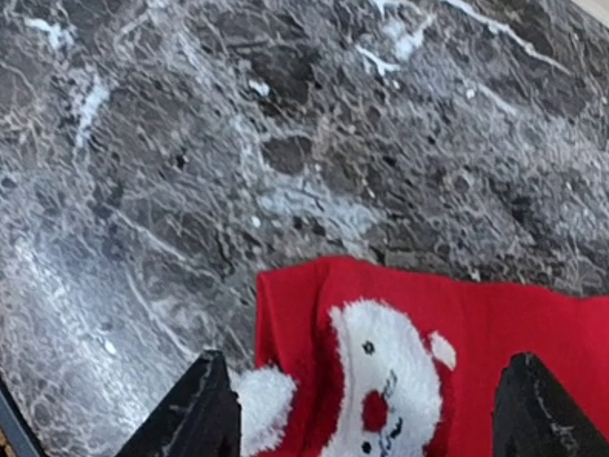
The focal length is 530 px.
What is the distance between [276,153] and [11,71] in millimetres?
122

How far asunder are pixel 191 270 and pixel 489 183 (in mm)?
106

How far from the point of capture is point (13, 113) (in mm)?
188

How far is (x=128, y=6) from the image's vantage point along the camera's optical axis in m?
0.201

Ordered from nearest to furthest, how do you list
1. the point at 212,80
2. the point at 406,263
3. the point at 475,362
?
the point at 475,362
the point at 406,263
the point at 212,80

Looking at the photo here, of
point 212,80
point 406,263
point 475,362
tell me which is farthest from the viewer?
point 212,80

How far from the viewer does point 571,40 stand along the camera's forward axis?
0.641 ft

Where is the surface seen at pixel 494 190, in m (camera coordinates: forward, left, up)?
(0.176, -0.066, 0.013)

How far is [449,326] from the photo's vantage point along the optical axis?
15.3cm

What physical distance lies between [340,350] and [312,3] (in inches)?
5.35

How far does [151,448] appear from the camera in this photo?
5.8 cm

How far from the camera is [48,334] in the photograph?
0.163 m

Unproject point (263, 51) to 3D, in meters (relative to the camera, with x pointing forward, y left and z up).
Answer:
(0.193, 0.016, 0.067)

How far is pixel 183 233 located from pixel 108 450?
0.076 metres

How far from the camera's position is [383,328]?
0.493 ft

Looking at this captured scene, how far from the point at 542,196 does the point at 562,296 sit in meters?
0.040

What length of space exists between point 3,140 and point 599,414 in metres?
0.234

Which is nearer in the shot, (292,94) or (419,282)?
(419,282)

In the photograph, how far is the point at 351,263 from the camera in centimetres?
15.9

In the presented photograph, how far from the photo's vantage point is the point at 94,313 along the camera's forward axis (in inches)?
6.51

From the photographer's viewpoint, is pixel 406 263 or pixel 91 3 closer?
pixel 406 263

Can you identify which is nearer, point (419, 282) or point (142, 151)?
point (419, 282)

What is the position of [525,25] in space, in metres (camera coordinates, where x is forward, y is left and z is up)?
(0.197, -0.092, 0.086)
